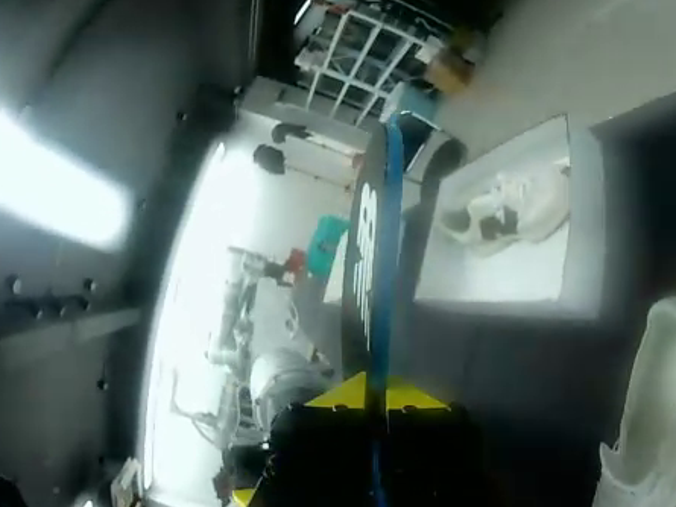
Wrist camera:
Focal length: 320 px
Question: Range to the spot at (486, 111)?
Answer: 2.18m

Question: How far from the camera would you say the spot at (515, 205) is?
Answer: 0.46m

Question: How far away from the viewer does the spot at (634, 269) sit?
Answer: 0.27m

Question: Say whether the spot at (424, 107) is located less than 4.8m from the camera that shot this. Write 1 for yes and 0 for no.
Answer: 1

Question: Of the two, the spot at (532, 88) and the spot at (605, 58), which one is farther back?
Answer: the spot at (532, 88)

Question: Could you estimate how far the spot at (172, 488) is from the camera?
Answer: 3.60m

